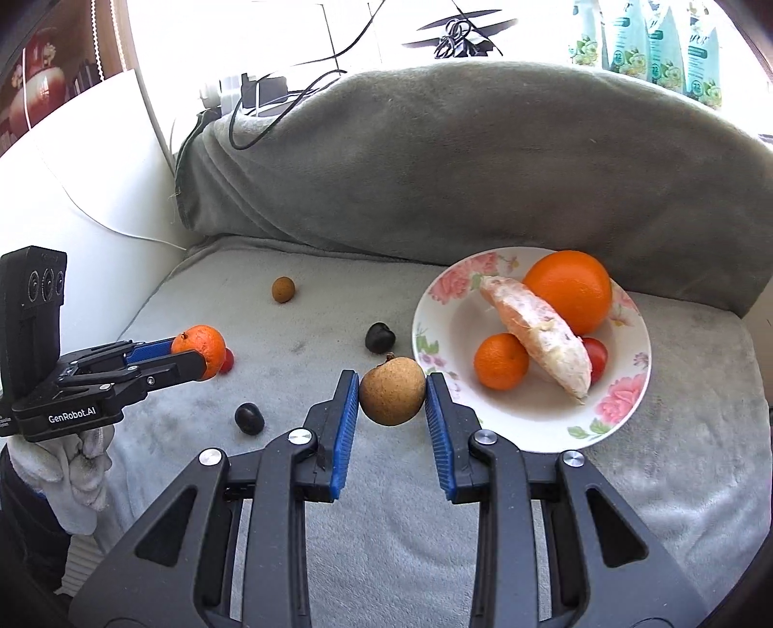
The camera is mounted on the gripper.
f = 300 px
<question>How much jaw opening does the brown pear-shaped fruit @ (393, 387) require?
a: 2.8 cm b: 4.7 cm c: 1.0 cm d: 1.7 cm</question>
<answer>a</answer>
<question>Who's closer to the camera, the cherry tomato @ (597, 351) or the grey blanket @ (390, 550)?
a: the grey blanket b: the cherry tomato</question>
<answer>a</answer>
